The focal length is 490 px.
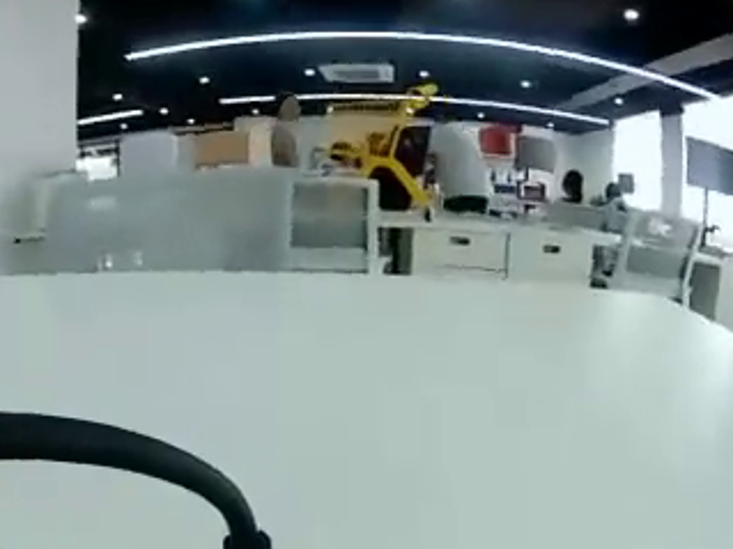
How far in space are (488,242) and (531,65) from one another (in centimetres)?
439.9

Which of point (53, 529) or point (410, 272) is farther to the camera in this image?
point (410, 272)

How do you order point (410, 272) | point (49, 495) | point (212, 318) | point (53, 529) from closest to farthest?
point (53, 529), point (49, 495), point (212, 318), point (410, 272)

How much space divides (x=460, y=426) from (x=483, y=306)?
0.29m

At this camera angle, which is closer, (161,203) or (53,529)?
(53,529)

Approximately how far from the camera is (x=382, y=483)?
0.635 ft

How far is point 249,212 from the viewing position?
726mm

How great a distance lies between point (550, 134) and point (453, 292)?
21.456 ft

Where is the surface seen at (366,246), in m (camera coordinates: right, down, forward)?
(0.002, -0.108, 1.934)

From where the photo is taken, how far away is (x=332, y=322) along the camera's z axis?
1.445ft

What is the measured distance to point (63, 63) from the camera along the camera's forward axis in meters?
2.58

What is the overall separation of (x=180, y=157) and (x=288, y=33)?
3.26 m

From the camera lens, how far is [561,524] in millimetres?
167

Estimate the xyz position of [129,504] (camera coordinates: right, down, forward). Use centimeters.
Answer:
(-9.1, 9.1, 16.1)

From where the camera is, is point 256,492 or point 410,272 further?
point 410,272

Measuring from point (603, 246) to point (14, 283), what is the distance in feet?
7.25

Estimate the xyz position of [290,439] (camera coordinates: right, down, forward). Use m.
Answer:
(-0.035, 0.081, 0.226)

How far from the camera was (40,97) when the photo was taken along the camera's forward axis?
238.7 cm

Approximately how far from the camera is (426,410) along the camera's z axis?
0.27 m

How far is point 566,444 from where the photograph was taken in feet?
0.76

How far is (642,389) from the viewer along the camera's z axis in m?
0.31

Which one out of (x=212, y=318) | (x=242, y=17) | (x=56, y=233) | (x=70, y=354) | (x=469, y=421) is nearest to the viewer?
(x=469, y=421)

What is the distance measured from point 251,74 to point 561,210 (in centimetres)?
360.8
